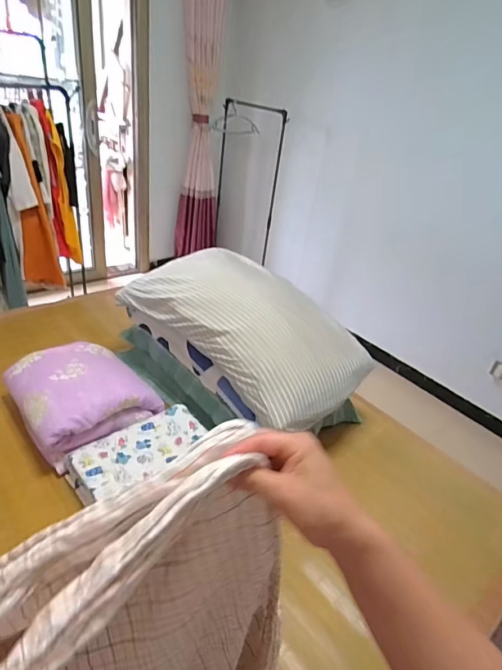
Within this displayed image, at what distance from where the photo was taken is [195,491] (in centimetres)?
33.0

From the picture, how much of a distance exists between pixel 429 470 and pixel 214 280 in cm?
79.9

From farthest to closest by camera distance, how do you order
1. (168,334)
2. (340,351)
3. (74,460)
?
(168,334), (340,351), (74,460)

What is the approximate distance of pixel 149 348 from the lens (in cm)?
139.6

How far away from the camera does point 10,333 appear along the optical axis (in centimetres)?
153.3

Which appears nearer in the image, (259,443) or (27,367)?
(259,443)

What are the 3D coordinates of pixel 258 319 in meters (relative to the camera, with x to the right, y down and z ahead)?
(0.019, -0.042, 1.137)

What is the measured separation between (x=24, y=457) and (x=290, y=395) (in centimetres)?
68.1

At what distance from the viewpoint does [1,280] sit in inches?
79.69

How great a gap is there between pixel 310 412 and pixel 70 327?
1056 mm

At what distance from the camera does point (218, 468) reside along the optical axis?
0.340 metres

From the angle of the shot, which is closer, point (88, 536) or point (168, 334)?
point (88, 536)

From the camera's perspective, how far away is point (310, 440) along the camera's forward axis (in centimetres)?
36.8

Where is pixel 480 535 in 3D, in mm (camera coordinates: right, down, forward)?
(569, 498, 1049)

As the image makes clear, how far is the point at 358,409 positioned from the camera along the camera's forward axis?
140.2 centimetres

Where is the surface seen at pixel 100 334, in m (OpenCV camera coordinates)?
(-0.599, -0.003, 1.680)

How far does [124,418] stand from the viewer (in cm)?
113.7

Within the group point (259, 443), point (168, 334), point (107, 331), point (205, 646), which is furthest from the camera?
point (107, 331)

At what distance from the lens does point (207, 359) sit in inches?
45.46

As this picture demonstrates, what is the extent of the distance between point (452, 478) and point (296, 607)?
54.7cm

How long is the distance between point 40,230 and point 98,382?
1.121m

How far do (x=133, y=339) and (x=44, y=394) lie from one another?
1.387 feet

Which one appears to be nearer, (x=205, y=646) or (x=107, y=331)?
(x=205, y=646)
